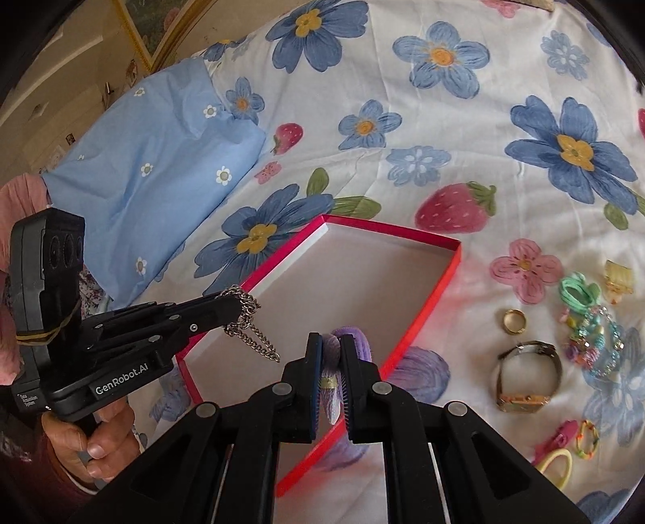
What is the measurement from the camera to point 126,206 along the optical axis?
21.24 inches

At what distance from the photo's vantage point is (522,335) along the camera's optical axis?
15.6cm

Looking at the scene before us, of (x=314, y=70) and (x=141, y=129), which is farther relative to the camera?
(x=141, y=129)

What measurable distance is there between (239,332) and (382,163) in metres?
0.367

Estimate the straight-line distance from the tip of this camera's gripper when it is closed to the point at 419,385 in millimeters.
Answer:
94

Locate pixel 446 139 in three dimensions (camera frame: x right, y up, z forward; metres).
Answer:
(0.215, 0.245, 0.360)

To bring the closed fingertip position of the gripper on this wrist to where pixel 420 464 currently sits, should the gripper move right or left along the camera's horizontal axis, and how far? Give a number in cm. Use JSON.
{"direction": "right", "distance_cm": 2.2}

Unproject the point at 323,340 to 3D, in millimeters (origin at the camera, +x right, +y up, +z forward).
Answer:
(-2, -31, 118)

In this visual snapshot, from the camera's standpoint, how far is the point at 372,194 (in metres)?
0.389

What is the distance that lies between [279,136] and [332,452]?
70.5 cm

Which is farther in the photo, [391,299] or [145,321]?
[391,299]

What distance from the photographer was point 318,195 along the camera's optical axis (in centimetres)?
43.6

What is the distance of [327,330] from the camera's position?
0.806ft

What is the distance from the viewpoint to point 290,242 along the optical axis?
341mm

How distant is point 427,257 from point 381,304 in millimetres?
77

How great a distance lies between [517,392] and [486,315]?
7.7cm

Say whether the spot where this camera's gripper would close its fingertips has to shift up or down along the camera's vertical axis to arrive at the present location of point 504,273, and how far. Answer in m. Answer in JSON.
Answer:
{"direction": "up", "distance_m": 0.039}

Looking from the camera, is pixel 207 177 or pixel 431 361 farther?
pixel 207 177

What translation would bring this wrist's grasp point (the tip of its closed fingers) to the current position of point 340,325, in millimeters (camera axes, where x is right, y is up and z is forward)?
(12, -13, 116)

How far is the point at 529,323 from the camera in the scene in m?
0.159

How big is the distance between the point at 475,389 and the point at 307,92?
0.634 m

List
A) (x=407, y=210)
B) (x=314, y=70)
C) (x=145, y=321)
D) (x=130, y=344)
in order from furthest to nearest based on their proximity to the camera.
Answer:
(x=314, y=70) > (x=407, y=210) > (x=145, y=321) > (x=130, y=344)

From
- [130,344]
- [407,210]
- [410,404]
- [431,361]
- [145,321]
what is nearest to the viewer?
[410,404]

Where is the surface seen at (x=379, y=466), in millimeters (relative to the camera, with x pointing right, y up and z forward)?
(37, -136, 135)

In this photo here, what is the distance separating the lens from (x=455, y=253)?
0.214 metres

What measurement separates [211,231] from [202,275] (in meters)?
0.143

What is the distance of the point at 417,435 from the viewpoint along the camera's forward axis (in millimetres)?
55
